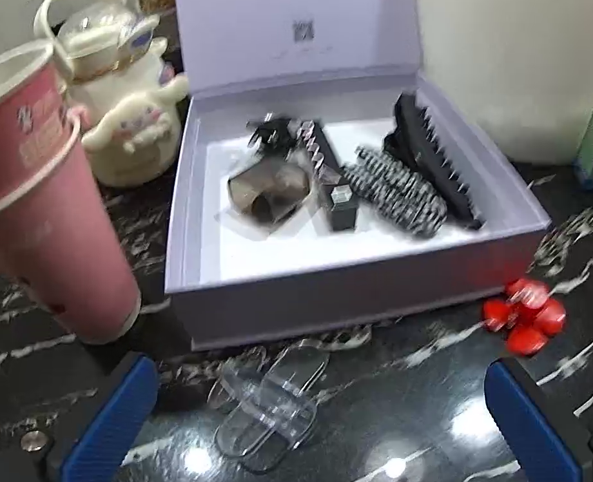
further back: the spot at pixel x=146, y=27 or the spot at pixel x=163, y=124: the spot at pixel x=163, y=124
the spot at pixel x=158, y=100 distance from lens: 28.7cm
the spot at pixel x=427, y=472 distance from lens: 17.1cm
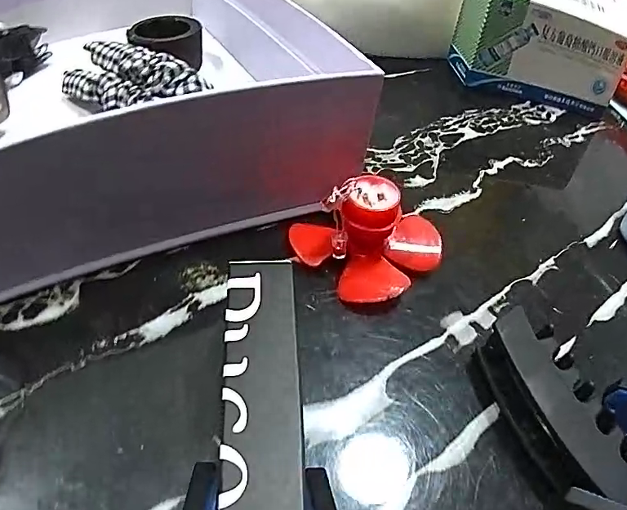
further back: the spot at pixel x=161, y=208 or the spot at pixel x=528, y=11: the spot at pixel x=528, y=11
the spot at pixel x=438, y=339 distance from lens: 16.2cm
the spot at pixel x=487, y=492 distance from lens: 12.7cm
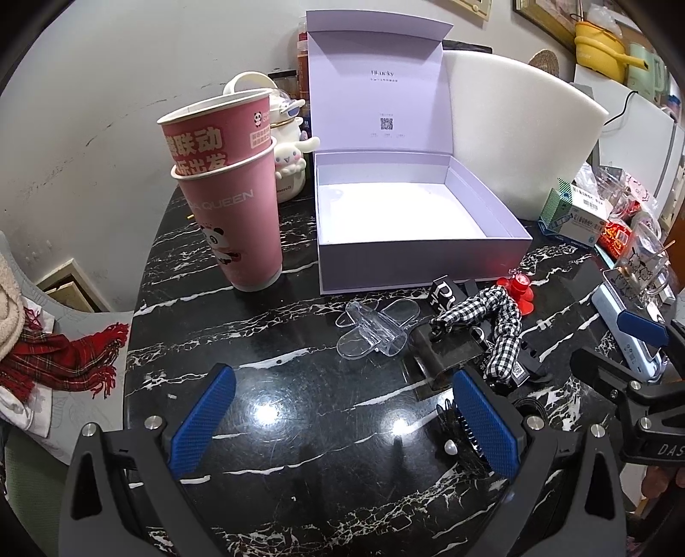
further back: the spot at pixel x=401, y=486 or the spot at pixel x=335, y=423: the spot at pixel x=335, y=423
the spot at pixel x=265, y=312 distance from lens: 23.6cm
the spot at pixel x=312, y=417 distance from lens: 17.3cm
